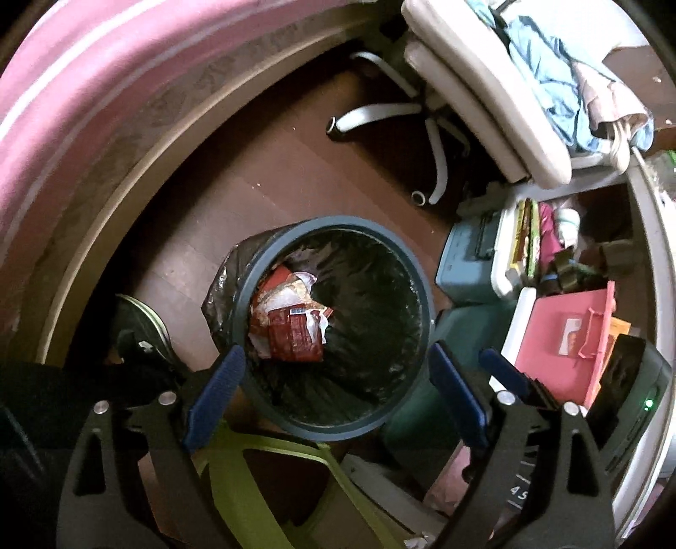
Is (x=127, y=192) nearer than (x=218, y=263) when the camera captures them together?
Yes

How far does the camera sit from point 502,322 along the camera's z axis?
1.770ft

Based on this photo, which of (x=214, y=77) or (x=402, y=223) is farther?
(x=402, y=223)

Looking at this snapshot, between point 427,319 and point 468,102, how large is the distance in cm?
39.0

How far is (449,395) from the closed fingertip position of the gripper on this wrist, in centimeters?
6.4

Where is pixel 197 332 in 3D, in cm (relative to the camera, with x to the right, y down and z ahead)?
(-28.5, 11.6, 47.5)

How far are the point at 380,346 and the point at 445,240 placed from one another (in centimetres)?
56.4

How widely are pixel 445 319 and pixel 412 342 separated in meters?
0.446

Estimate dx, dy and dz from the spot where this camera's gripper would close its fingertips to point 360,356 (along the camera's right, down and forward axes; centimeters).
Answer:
(4.3, 10.5, 30.2)

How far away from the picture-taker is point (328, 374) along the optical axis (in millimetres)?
427

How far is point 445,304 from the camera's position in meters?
0.798

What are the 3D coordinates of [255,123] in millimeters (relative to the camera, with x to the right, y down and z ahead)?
(-199, -379, 543)

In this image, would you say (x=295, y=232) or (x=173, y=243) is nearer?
(x=295, y=232)

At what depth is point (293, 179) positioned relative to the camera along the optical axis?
0.588 metres

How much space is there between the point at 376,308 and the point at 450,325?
0.403 m

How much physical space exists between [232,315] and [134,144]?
21.5 centimetres

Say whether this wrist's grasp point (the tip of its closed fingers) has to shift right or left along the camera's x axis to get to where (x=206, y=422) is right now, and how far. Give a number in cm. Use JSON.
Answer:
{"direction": "left", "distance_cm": 4.4}

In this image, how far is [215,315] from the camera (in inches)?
10.10

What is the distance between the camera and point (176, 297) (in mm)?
458

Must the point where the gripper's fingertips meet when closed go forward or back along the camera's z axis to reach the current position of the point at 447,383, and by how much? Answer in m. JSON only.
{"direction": "back", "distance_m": 0.040}

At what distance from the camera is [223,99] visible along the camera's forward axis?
0.279 metres

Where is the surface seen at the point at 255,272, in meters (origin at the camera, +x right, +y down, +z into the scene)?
(-0.076, -0.003, 0.240)

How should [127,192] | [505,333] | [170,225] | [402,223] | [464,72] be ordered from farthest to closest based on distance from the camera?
[402,223] > [505,333] > [170,225] > [464,72] > [127,192]

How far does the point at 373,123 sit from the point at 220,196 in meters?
0.525

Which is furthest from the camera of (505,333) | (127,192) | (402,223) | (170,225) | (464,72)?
(402,223)

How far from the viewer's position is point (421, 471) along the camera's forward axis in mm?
449

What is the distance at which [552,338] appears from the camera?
379 millimetres
